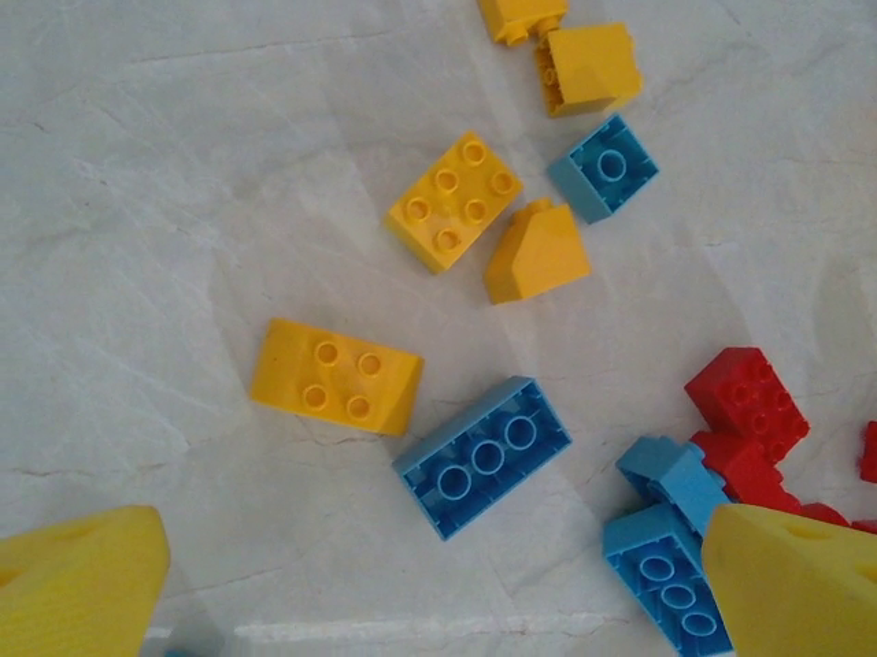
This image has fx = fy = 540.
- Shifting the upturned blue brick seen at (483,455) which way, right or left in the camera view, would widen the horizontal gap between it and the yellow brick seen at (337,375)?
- right
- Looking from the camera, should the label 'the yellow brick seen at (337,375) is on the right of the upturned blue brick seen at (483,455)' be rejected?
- yes
